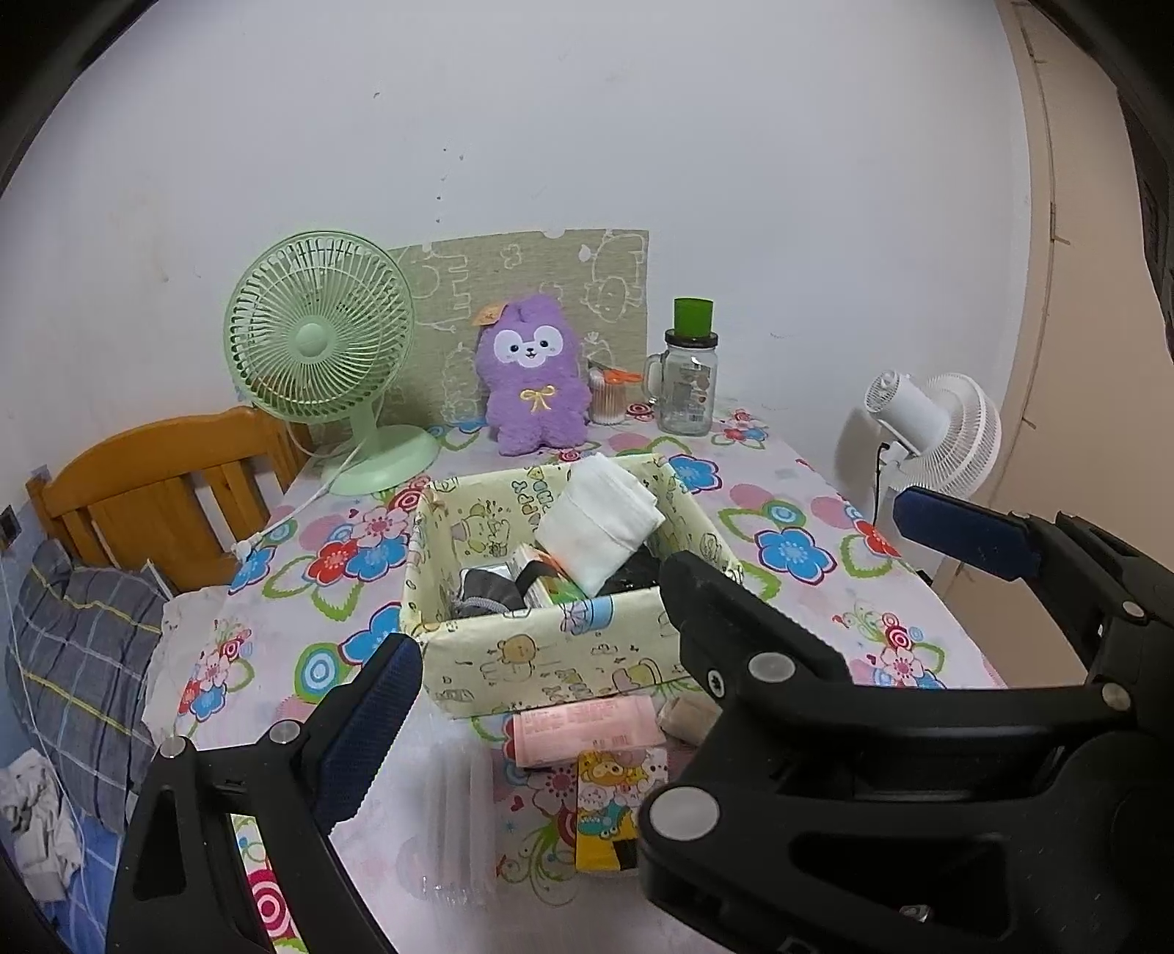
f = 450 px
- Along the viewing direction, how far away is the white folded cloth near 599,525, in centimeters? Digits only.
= 32.6
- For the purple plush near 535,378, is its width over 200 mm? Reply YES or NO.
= NO.
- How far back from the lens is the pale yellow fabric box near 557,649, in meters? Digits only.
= 0.240
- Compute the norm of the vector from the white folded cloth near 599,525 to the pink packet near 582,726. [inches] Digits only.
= 5.5
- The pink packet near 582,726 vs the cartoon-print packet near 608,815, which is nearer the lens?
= cartoon-print packet
